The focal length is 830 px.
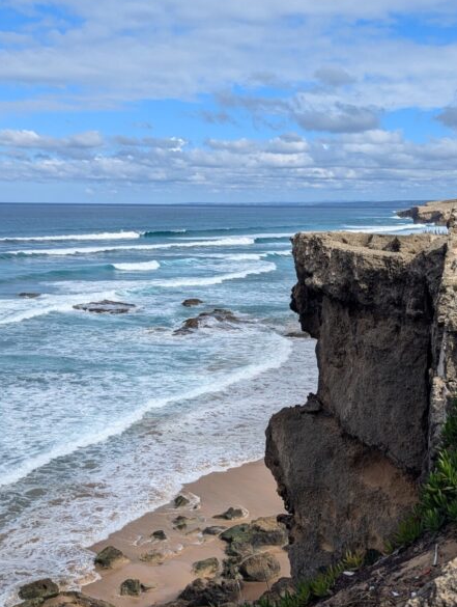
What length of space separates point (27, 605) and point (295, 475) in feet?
15.0

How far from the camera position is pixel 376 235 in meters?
9.84

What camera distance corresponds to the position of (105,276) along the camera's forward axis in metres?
50.6

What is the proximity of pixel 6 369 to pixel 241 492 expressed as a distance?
10924 millimetres

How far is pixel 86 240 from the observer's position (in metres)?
80.9

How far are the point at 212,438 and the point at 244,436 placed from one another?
70cm

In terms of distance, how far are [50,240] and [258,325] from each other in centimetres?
5183

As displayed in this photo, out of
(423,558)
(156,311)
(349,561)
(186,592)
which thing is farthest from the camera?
(156,311)

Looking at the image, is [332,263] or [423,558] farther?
[332,263]

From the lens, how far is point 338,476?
28.4 ft

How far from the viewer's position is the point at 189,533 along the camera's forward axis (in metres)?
13.5

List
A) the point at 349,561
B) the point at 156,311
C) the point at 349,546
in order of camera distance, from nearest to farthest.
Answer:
the point at 349,561
the point at 349,546
the point at 156,311

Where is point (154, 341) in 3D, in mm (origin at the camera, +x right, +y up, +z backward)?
(-2545, -1345, -28834)

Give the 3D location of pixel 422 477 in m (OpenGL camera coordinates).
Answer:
(1.56, -1.40, -6.51)

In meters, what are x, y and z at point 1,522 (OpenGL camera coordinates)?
(-3.70, -3.57, -13.50)

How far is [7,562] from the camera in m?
12.3

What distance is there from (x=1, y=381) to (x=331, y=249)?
50.7ft

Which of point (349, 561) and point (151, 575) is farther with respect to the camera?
point (151, 575)

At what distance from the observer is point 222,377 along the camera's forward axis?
23388 millimetres

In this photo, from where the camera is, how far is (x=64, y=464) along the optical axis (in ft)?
52.2

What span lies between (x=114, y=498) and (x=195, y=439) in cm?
337

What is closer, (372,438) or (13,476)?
(372,438)

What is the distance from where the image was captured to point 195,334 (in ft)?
99.3
